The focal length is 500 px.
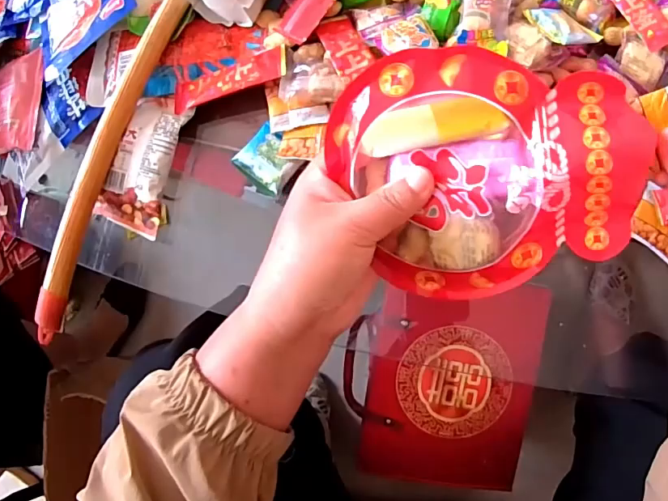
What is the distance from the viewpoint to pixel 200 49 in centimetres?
41.9

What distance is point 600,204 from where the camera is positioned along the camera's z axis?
0.25 metres

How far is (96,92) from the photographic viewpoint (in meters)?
0.42

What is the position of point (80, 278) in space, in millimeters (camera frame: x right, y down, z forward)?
(-602, 73, 1061)

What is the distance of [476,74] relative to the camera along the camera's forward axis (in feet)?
0.82

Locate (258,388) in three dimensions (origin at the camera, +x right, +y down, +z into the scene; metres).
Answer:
(-0.046, 0.078, 0.279)

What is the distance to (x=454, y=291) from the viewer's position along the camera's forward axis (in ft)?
1.03

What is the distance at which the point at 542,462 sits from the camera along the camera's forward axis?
2.618ft

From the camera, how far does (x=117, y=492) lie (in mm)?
269

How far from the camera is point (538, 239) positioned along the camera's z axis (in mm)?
278

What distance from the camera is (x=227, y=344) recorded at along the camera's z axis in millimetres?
281
